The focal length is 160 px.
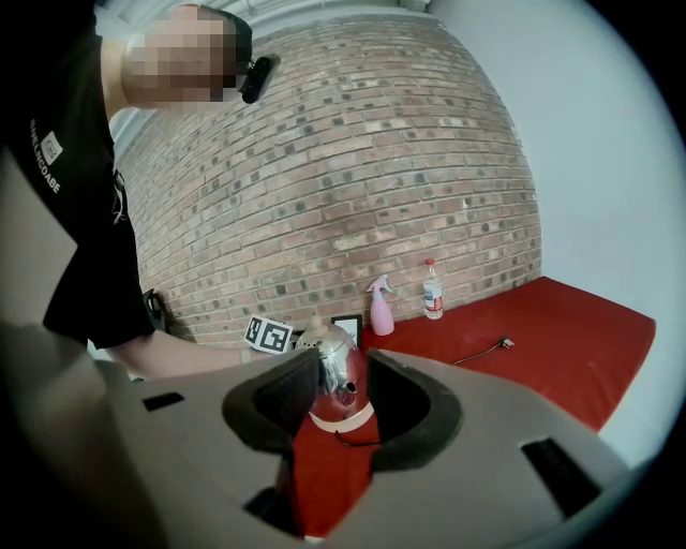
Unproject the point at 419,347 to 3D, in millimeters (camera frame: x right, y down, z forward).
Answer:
(235, 233, 443)

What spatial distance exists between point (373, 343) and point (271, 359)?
0.502 meters

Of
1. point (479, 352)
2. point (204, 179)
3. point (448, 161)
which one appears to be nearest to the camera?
point (479, 352)

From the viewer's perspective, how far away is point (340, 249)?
23.02 inches

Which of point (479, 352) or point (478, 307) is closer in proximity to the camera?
point (479, 352)

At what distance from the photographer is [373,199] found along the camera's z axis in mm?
543

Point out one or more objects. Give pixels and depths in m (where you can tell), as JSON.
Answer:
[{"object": "pink spray bottle", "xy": [382, 306], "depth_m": 0.549}, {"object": "kettle", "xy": [334, 375]}, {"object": "water bottle", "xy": [432, 290]}]

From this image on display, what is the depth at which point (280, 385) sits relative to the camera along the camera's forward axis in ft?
0.209

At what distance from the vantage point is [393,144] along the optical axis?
19.49 inches

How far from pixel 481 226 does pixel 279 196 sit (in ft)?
2.668

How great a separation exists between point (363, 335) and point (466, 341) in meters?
0.350

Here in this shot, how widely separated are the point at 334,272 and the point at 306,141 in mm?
519

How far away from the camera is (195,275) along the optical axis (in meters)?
0.641

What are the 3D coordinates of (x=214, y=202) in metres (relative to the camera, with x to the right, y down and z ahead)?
(-0.558, -0.305, 0.568)

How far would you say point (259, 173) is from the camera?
1.767 ft

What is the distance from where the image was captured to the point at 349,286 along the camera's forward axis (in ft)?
2.004

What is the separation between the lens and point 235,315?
0.669 metres

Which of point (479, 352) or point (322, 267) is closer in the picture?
point (479, 352)
